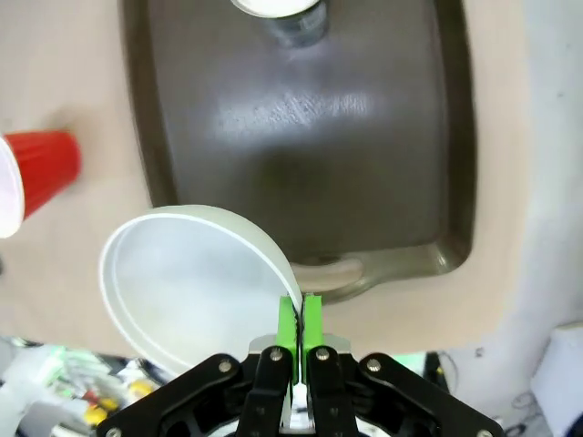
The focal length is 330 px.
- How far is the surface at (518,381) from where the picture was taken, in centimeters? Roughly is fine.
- 160 centimeters
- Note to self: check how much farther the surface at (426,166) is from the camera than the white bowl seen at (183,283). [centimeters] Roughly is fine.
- 9 centimeters
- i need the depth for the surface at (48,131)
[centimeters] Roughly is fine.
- 26 centimeters
